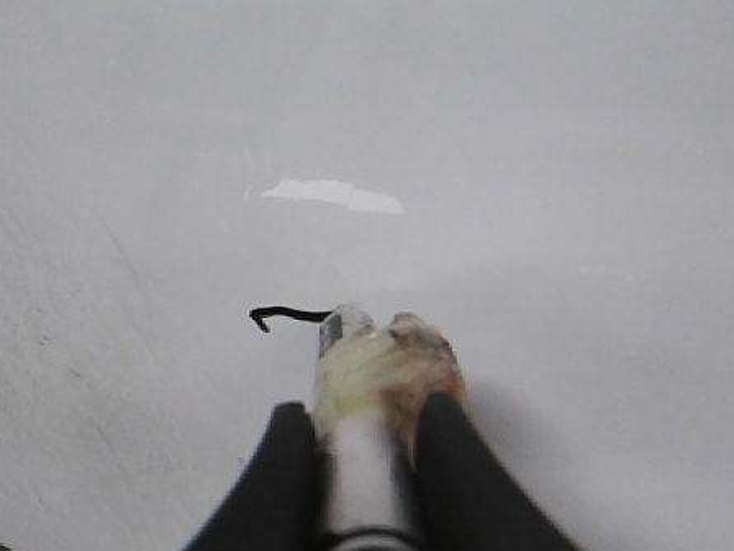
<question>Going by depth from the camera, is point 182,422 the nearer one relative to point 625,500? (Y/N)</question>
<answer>N.</answer>
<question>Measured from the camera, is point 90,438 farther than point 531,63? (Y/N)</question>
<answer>Y.</answer>
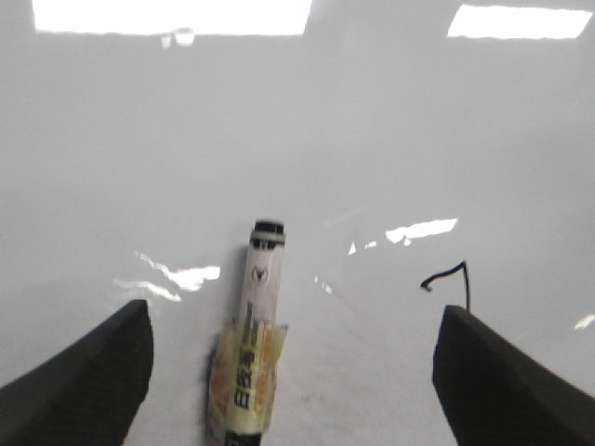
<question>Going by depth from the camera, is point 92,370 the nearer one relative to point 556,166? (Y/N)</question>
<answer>Y.</answer>
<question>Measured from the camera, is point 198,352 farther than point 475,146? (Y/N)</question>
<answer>N.</answer>
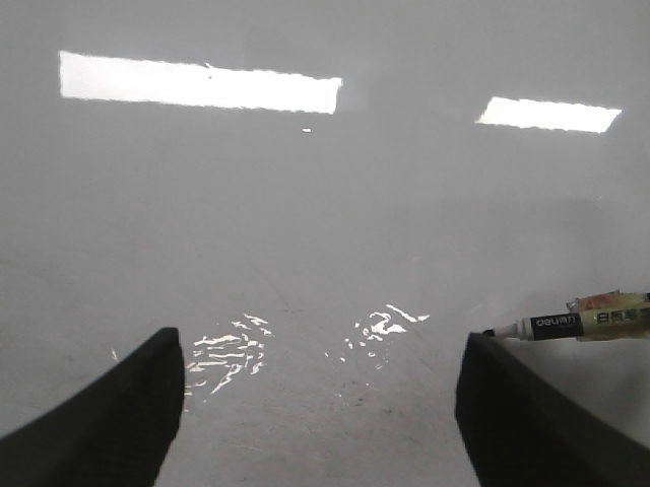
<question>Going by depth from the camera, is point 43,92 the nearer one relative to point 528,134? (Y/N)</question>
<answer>Y.</answer>
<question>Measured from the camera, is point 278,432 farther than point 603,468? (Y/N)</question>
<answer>Y.</answer>
